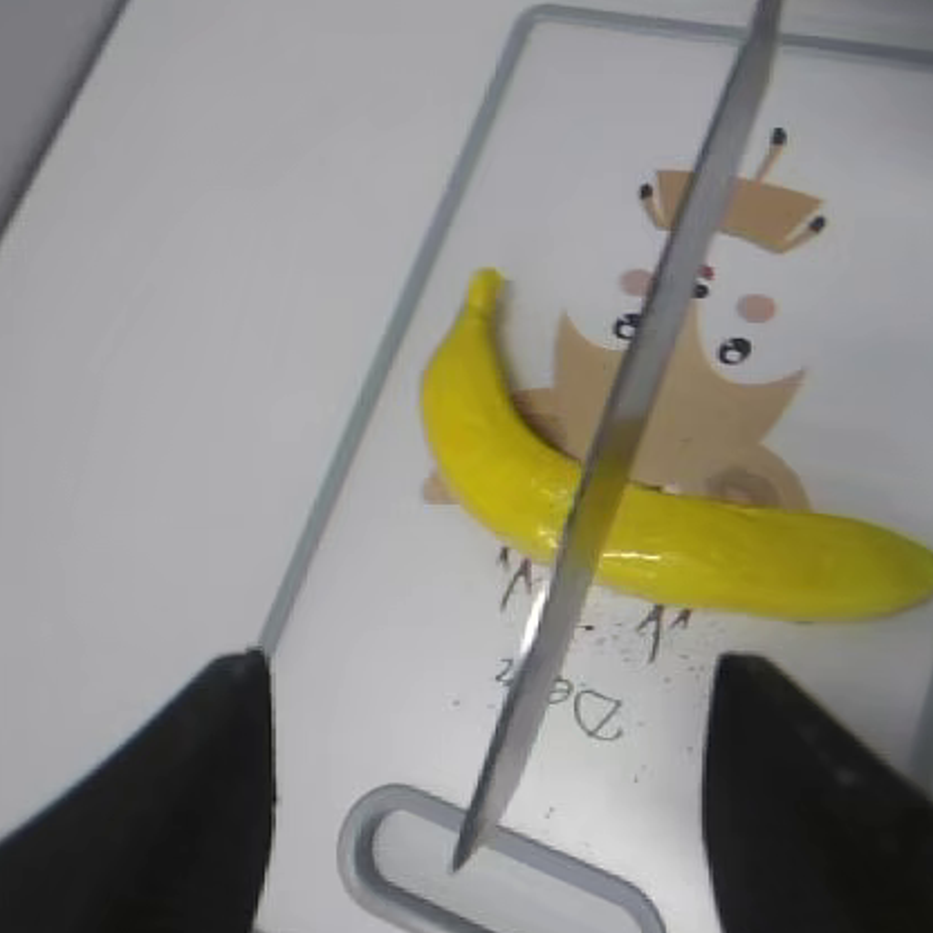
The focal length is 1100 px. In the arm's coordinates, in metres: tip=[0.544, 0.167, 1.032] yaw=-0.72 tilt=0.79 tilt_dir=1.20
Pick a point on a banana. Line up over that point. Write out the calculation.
Banana: at (676, 550)
Going straight down, the gripper lands at: (742, 837)
Offset right in the image ≈ -0.010 m
Offset up in the image ≈ 0.081 m
Image right, in the arm's axes = (cos(yaw), sin(yaw)) = (cos(-0.72), sin(-0.72)) = (0.752, -0.659)
Image up, in the arm's axes = (-sin(yaw), cos(yaw)) = (0.659, 0.752)
Move = offset right · image right + offset up · image up = -0.010 · (0.752, -0.659) + 0.081 · (0.659, 0.752) = (0.046, 0.068) m
Goal = tip + move = (0.544, 0.167) + (0.046, 0.068) = (0.590, 0.235) m
Distance to move = √(0.046² + 0.068²) = 0.082 m
Lined up already (within 0.02 m)? 0.082 ≥ 0.02, so no
